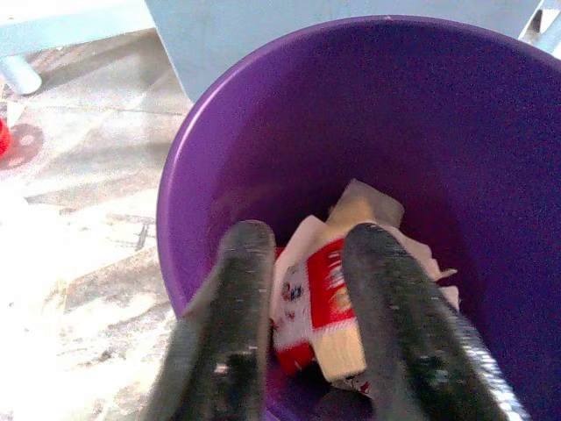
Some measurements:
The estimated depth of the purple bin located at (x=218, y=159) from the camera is 24.2 cm.
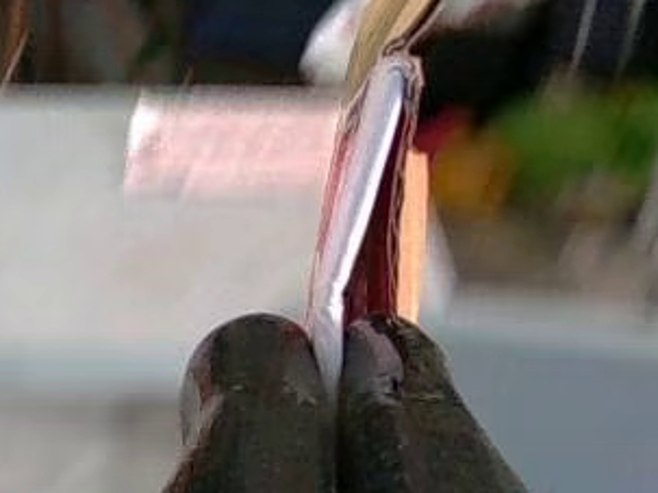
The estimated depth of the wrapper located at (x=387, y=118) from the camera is 9.0 cm.
